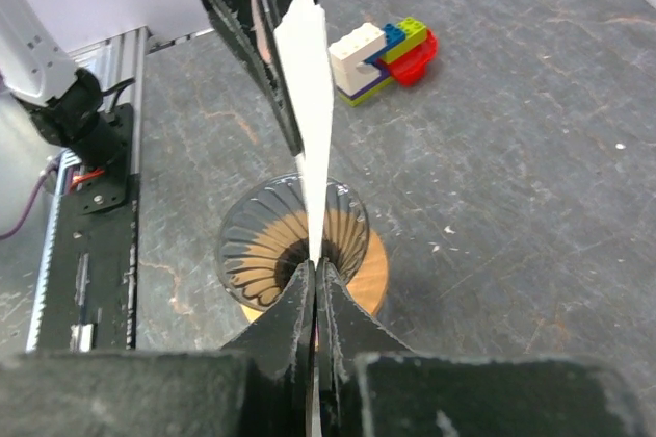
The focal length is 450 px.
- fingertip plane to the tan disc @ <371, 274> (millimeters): 103
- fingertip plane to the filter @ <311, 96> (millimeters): 42
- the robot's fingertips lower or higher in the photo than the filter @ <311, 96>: lower
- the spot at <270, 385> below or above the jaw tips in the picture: below
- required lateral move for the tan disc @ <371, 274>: right
